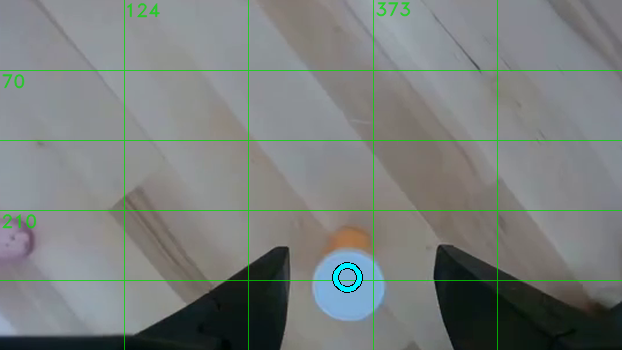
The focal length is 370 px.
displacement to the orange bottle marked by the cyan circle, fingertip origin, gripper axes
left 0.2 inches, down 0.7 inches and forward 0.8 inches
